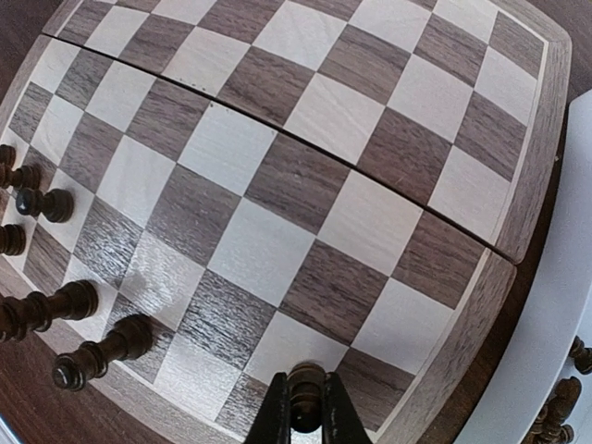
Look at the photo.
Q: How much distance separates the camera from pixel x=98, y=70?
A: approximately 12.0 cm
Q: Determine whether pixel x=419, y=234 or pixel x=73, y=414 is closer to the camera.
A: pixel x=419, y=234
Q: depth from camera for pixel x=294, y=330
A: approximately 11.1 cm
Q: Given 30 cm, is pixel x=528, y=330 nearer the camera than that? Yes or no?
A: yes
